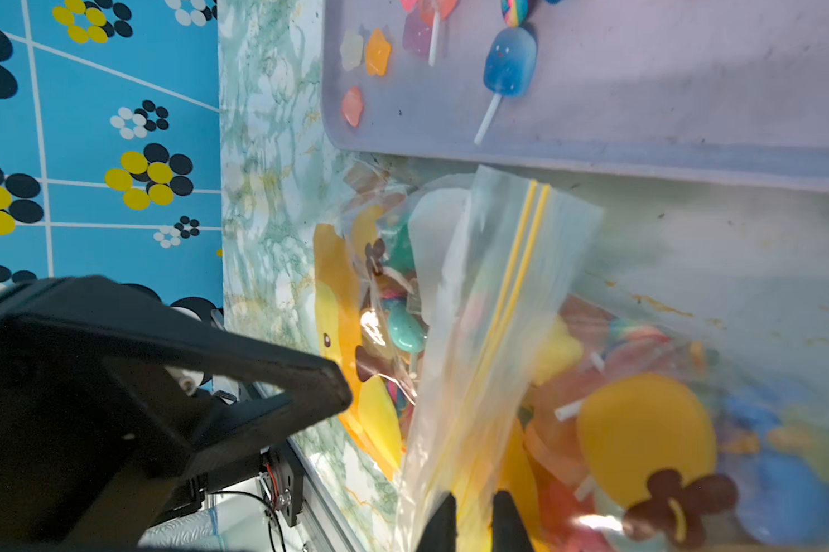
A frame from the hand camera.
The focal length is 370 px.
If I'm looking through this camera, how far away is the lilac plastic tray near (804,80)?
Its depth is about 88 mm.
Does the lilac plastic tray lie on the left-hand or right-hand side of the gripper?
Right, as far as I can tell.
What up/down adjustment of the end effector, in its own frame, centers it on the lilac plastic tray?
Approximately 92 mm up.
